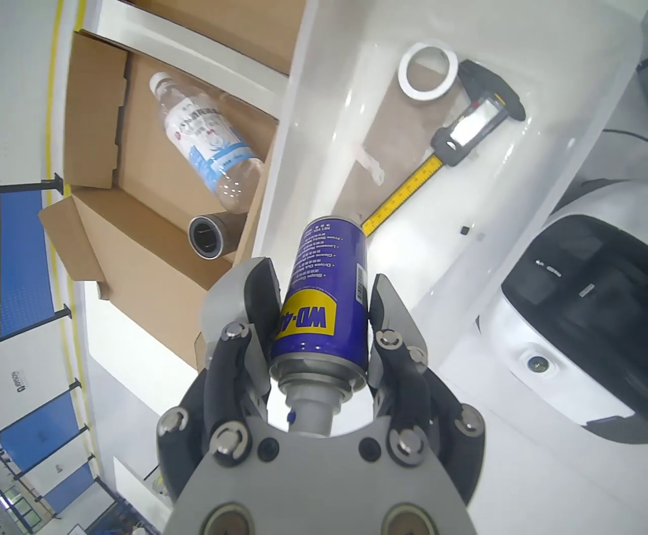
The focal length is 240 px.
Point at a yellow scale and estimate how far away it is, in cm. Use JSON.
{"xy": [470, 132], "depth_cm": 20.5}
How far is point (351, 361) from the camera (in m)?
0.10
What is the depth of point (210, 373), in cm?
7.9
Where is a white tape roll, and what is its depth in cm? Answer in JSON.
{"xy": [427, 70], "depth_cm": 20.8}
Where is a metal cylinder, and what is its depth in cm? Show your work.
Pixel: (207, 236)
Edge pixels: (215, 213), (221, 256)
Apparent size = sqrt((221 - 215)**2 + (256 - 213)**2) = 43 px
Actual size ~ 4.8 cm
Depth = focal length * actual size / apparent size = 240 * 4.8 / 43 = 26.8 cm
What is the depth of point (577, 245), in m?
0.58
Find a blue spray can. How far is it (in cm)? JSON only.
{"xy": [327, 298], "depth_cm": 11.2}
